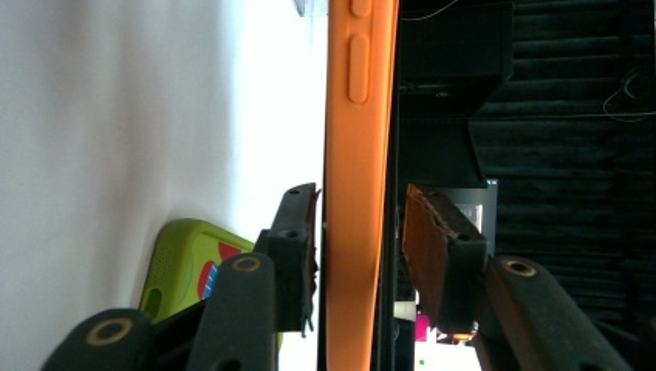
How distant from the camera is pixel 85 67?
4.10 inches

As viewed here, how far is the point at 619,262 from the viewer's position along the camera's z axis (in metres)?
1.373

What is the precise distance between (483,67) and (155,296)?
36.42 inches

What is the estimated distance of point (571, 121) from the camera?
1.359m

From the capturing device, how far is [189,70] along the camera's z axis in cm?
15.6

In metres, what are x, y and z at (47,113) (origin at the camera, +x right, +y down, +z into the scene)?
(-0.078, -0.020, 0.093)

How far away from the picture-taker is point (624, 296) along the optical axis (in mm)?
1379

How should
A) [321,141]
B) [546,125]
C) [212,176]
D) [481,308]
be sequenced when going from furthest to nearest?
[546,125] > [321,141] > [212,176] > [481,308]

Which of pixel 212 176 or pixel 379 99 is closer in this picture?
pixel 379 99

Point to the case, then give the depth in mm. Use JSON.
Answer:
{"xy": [356, 192], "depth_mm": 81}

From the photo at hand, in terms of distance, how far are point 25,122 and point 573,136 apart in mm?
1684

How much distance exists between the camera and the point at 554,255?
139.3 cm

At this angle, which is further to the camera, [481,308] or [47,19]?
[47,19]

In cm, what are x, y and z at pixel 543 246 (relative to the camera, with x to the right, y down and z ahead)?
(90.5, 25.2, 139.4)

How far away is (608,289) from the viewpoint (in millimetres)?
1384

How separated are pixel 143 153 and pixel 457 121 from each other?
118.2 centimetres

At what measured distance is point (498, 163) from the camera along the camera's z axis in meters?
1.394

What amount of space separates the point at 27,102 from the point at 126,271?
63 mm
